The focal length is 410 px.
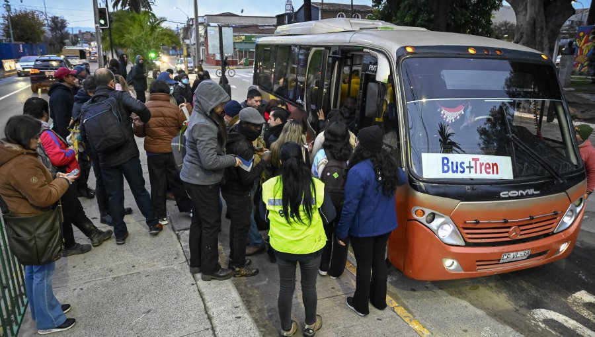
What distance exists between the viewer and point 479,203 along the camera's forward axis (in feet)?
12.2

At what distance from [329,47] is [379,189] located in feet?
12.5

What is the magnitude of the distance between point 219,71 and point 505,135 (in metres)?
37.4

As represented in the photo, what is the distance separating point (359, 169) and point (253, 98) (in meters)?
3.79

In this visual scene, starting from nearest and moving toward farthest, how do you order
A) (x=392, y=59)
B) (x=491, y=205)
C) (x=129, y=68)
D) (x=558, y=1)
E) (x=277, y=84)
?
(x=491, y=205) < (x=392, y=59) < (x=277, y=84) < (x=558, y=1) < (x=129, y=68)

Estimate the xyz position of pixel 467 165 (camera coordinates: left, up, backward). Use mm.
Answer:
(-1616, 28, -3904)

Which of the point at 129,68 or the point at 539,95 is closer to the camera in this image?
the point at 539,95

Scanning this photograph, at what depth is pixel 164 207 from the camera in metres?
5.61

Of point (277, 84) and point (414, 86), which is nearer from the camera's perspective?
point (414, 86)

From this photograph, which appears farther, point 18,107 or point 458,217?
point 18,107

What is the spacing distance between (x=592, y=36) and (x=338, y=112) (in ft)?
87.5

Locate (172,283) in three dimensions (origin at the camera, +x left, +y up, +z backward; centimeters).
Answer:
(128, -118, -422)

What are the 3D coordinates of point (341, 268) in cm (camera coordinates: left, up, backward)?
(-47, -107, -439)

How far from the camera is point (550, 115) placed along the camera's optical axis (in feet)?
14.9

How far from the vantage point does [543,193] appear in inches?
153

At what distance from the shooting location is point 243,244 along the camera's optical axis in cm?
437

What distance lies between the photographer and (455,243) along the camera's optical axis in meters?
3.79

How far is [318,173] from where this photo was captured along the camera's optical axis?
421 cm

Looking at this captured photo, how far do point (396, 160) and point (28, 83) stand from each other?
32974 mm

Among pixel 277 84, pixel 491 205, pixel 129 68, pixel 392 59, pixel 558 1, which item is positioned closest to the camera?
pixel 491 205

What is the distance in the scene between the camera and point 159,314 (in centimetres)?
370

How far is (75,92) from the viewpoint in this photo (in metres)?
7.58

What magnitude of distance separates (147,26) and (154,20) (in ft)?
9.03
